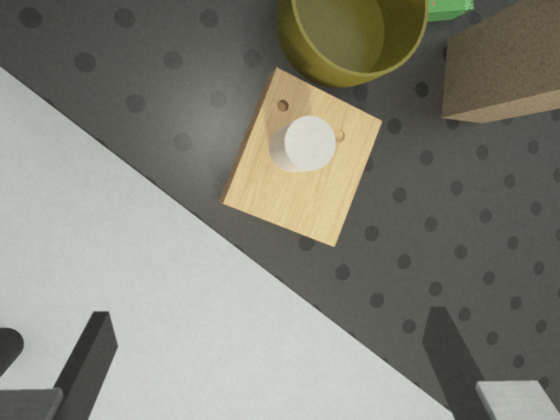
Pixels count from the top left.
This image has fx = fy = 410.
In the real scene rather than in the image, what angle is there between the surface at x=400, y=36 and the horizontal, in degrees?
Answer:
86
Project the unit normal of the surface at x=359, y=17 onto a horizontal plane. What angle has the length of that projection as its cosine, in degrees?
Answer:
90
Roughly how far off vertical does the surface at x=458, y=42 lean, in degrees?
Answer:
0
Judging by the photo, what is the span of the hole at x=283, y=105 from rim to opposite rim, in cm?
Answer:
1.2
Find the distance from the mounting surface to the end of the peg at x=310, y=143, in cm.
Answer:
5.2
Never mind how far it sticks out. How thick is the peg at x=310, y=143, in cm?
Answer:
4.6
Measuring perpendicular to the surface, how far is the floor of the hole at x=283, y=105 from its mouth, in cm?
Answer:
1.1
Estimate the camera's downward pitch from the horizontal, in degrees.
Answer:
74
